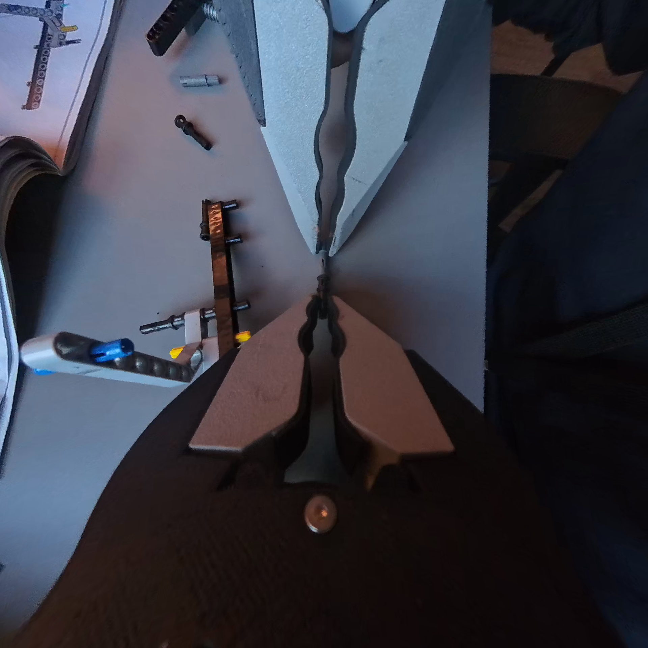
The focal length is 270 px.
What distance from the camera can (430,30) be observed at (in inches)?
3.65

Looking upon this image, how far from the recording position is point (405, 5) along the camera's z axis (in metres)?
0.089

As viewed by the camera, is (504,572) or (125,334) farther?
(125,334)

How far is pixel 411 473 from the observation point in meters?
0.060

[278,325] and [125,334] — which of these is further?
[125,334]

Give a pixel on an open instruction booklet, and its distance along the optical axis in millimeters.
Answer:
(46, 70), 166 millimeters

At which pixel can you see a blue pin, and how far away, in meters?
[105,357], 0.071 meters

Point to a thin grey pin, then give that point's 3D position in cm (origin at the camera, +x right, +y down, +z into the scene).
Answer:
[322, 260], at (-0.1, -3.7, 15.8)

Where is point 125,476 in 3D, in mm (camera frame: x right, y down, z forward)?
(-43, 33, 59)

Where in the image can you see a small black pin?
(321, 283)

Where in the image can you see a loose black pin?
(193,131)

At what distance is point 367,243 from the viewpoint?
163 millimetres

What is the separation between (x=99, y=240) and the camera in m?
0.153

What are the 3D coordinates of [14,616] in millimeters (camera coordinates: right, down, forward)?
(-139, 131, 122)

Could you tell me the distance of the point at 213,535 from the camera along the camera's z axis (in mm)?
47

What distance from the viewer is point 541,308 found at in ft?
0.584

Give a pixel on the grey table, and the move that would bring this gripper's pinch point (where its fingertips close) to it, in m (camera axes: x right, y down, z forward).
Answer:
(403, 263), offset (0.048, -0.021, 0.010)

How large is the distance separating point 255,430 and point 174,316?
0.092m

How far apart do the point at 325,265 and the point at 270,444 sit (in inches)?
4.38

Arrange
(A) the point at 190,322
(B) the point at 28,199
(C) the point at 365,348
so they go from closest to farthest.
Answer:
1. (C) the point at 365,348
2. (A) the point at 190,322
3. (B) the point at 28,199

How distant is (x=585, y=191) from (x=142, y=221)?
260mm

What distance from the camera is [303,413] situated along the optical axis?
0.073 meters

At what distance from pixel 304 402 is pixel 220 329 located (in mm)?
71
